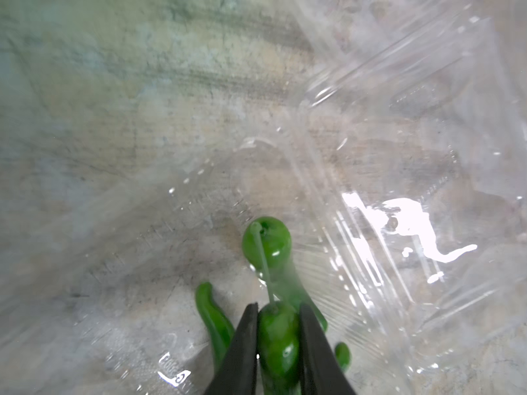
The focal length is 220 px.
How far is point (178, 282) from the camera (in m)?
0.12
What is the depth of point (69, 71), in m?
0.10
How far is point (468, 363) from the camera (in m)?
0.25
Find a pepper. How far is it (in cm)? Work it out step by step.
Pixel: (218, 324)
Edges: (206, 327), (229, 321)
Size in the image = sqrt((229 - 206)**2 + (327 - 321)**2) = 24 px
Actual size ~ 1.2 cm
Distance = focal length * actual size / size in the image = 220 * 1.2 / 24 = 11.0 cm
